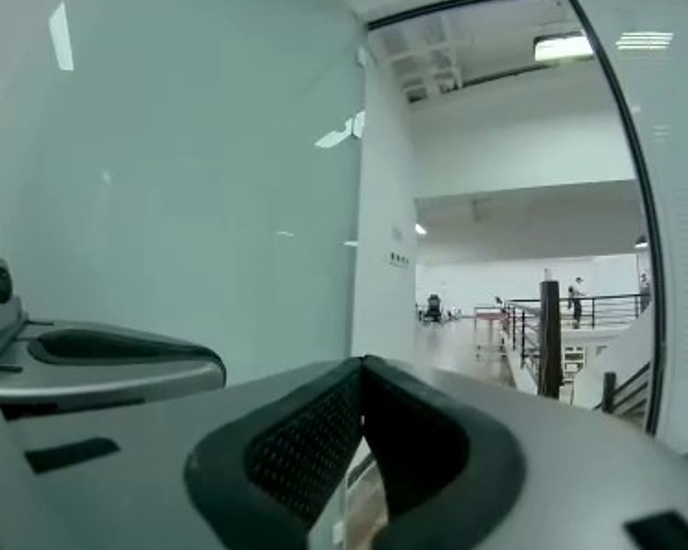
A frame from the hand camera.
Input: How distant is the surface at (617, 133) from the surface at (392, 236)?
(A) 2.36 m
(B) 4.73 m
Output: (A)
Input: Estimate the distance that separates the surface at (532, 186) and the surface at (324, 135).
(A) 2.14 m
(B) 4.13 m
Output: (A)
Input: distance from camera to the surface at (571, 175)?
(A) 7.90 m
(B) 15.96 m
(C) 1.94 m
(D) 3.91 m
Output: (C)
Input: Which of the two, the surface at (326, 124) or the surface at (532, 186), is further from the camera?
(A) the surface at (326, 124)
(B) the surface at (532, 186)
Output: (B)
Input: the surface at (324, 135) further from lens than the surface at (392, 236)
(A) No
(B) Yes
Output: (A)
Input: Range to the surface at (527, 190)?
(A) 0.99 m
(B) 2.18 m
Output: (B)
